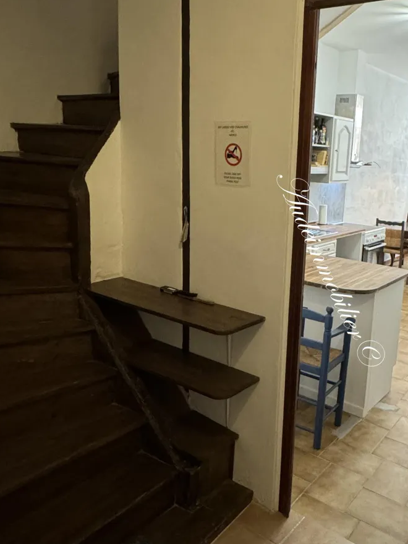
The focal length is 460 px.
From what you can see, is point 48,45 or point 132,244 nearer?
point 132,244

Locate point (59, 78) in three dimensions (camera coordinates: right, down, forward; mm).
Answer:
(-869, -1216, 3084)

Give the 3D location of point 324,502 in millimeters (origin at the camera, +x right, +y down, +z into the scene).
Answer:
(585, 1090, 2152)

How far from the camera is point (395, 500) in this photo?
7.03ft

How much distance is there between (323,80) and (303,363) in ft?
13.2

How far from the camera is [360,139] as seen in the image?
6138 mm

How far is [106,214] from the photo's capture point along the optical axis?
2391 millimetres

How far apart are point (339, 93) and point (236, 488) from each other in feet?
16.6

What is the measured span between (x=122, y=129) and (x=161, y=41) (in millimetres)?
458

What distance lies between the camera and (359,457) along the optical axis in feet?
8.14

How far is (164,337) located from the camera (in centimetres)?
243

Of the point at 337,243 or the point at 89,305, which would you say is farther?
the point at 337,243

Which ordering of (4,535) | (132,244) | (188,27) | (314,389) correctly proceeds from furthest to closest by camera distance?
(314,389)
(132,244)
(188,27)
(4,535)

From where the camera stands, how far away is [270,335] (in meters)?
1.92

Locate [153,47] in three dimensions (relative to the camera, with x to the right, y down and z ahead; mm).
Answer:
(-206, -1007, 2132)

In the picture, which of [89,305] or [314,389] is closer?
[89,305]

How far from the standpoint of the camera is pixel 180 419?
7.60 ft

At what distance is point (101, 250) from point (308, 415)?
163 centimetres

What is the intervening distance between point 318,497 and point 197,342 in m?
0.95

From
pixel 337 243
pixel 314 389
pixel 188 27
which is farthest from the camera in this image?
pixel 337 243

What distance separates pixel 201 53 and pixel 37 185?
1104mm

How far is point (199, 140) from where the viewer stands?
79.1 inches

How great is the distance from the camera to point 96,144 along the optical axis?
7.60 feet
